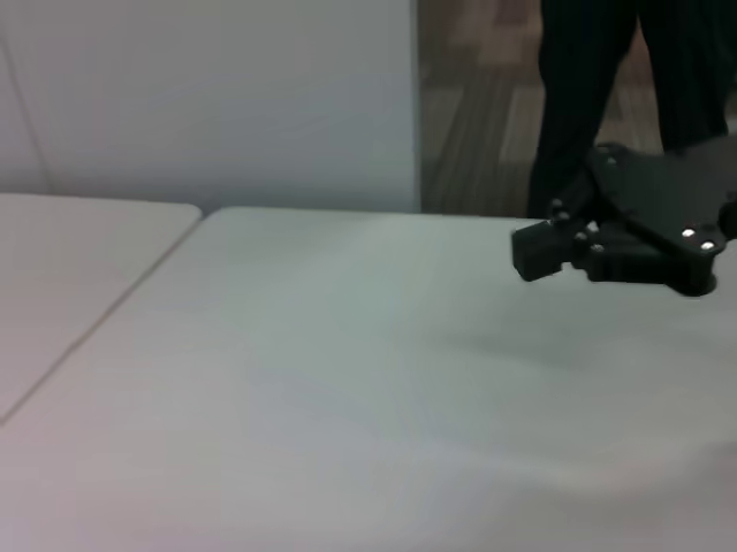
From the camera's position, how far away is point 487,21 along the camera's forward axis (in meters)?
4.29

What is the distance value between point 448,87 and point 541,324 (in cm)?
296.3

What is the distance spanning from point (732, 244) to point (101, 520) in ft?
1.58

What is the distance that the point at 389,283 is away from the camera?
53.4cm

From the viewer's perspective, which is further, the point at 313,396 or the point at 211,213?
the point at 211,213

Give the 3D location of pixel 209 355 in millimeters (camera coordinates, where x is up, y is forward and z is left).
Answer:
(-51, 471, 102)

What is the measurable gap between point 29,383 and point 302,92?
0.34 metres

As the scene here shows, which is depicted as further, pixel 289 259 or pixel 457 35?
pixel 457 35

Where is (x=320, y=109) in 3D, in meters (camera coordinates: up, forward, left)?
(0.156, 0.639, 0.037)

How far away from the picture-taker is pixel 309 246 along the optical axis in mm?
594

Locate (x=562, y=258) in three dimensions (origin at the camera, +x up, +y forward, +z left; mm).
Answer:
(10, 333, -95)

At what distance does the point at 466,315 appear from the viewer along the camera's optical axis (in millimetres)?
491

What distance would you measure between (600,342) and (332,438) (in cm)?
18.7

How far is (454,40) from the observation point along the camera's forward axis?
396.3cm

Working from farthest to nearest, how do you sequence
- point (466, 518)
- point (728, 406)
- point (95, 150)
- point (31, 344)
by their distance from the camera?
point (95, 150) > point (31, 344) > point (728, 406) > point (466, 518)

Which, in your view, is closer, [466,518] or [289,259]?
[466,518]

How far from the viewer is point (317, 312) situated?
19.95 inches

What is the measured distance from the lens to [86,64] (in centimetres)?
66.2

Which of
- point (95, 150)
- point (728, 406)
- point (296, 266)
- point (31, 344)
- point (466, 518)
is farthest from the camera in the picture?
point (95, 150)

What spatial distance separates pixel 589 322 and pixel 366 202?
0.894 feet

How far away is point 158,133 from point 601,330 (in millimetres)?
455

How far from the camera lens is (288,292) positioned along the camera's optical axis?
1.747ft

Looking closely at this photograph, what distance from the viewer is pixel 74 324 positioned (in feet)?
1.69
